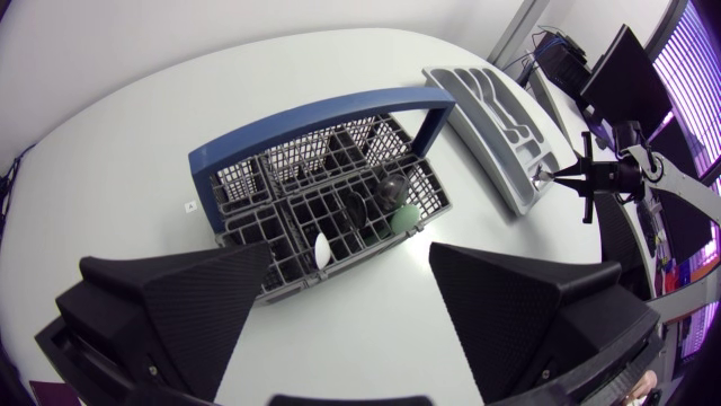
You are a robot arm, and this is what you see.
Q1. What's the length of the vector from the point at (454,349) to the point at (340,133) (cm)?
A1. Roughly 32.7cm

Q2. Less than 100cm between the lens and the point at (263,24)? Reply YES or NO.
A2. YES

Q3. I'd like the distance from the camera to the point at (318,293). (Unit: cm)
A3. Roughly 29.4cm

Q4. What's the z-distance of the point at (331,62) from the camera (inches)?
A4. Roughly 20.6in

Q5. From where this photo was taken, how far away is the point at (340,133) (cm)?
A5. Roughly 26.7cm

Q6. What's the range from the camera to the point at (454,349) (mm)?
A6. Roughly 284mm

